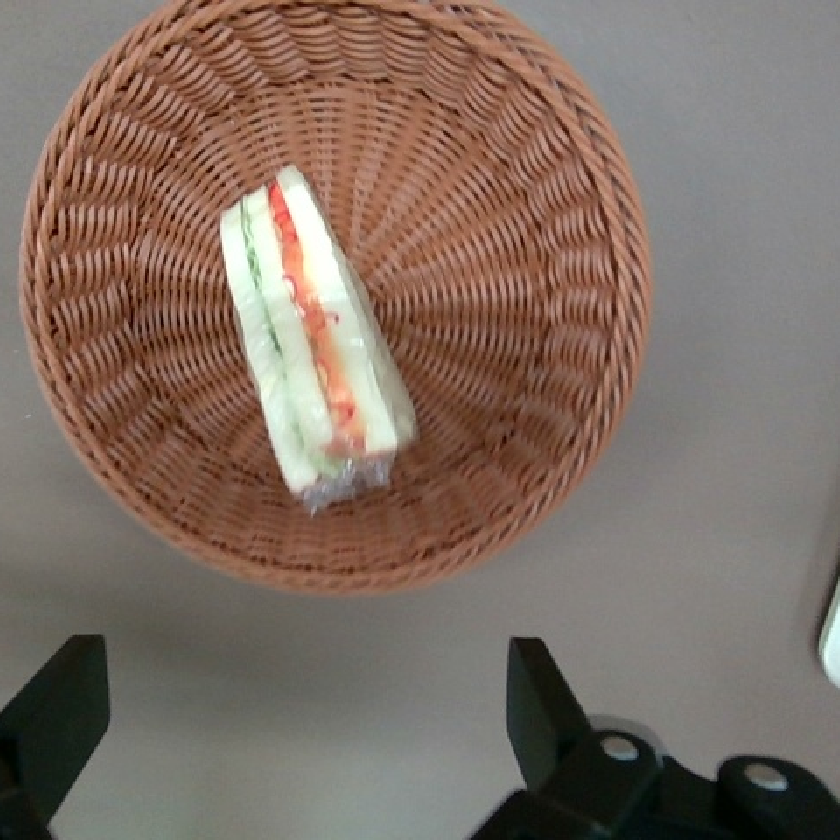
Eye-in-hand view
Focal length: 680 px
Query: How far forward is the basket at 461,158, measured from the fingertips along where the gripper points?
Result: 19.3cm
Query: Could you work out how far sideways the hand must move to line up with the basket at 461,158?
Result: 6.1cm right
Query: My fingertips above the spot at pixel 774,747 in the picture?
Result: yes
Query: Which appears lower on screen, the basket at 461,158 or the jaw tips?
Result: the jaw tips
